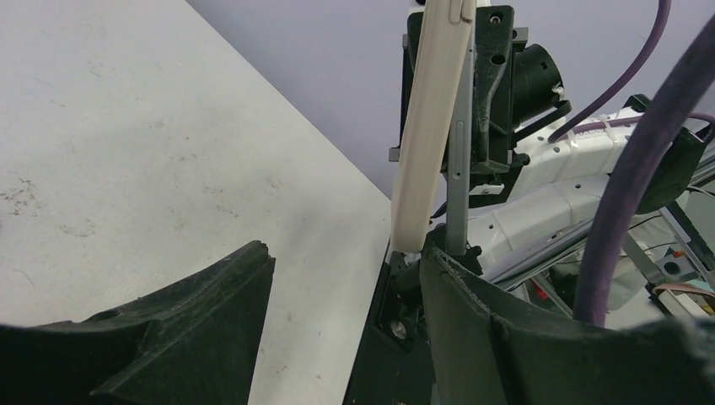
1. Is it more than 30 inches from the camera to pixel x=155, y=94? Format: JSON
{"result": false}
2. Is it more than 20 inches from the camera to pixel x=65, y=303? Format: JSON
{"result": false}
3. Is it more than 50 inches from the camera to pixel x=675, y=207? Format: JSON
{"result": false}
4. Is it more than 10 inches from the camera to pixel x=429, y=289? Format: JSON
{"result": false}
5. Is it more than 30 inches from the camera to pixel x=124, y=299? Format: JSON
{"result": false}
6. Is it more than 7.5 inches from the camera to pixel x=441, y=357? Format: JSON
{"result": false}
